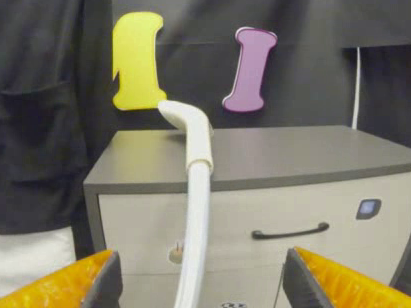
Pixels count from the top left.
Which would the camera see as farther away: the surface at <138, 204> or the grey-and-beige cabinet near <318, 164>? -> the grey-and-beige cabinet near <318, 164>
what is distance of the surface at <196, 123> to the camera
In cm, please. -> 47.3 centimetres
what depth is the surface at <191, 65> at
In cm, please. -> 91.1 centimetres
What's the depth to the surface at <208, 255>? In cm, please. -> 42.5 centimetres
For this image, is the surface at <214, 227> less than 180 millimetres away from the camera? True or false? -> false
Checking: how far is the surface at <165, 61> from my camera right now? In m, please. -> 0.885 metres
